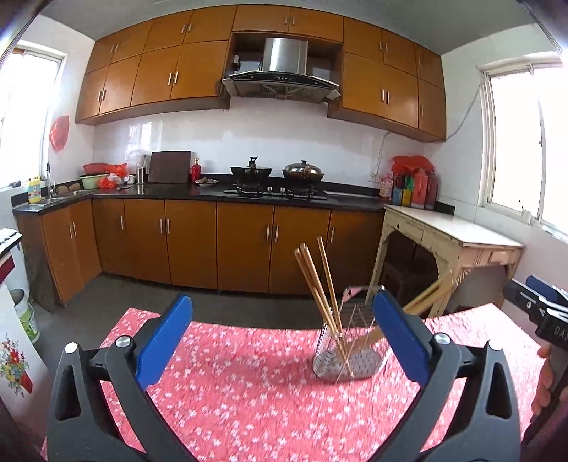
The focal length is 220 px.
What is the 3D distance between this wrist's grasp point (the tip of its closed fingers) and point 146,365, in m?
0.090

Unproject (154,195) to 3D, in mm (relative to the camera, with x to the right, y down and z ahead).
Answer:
(-877, -244, 1302)

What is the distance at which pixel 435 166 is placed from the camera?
5.636 feet

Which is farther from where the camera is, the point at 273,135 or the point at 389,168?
the point at 389,168

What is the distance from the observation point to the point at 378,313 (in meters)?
0.103

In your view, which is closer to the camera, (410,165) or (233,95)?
(233,95)

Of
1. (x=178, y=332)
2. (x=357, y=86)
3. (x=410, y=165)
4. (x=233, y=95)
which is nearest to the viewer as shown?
(x=178, y=332)

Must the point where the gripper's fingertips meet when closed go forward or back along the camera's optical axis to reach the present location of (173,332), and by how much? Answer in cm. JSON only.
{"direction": "back", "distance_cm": 4.5}

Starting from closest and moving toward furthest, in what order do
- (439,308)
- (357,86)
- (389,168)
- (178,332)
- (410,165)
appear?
1. (178,332)
2. (439,308)
3. (357,86)
4. (410,165)
5. (389,168)

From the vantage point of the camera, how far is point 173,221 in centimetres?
135.5

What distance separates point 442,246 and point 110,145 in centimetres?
284.5

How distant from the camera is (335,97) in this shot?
1.463 meters

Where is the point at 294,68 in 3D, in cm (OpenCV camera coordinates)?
(8.5, -124.3, 133.7)

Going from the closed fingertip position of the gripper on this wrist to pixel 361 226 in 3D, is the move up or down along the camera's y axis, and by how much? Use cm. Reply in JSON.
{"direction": "up", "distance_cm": 6.6}

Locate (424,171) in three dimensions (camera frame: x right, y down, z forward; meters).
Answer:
(1.234, -0.523, 1.581)

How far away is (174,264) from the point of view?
1454 millimetres

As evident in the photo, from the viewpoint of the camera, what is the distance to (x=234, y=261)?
147.6cm

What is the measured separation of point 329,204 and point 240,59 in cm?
156.1

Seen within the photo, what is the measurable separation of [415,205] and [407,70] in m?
1.243

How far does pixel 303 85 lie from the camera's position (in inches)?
51.36

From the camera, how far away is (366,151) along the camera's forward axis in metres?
1.862

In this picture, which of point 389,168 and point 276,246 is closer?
point 276,246

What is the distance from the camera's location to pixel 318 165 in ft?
6.135

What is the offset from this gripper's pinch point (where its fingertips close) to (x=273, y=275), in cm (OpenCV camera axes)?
(-7.2, 28.3, 140.3)

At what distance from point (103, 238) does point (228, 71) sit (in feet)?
5.490

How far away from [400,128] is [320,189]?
958mm

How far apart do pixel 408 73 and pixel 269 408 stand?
88.98 inches
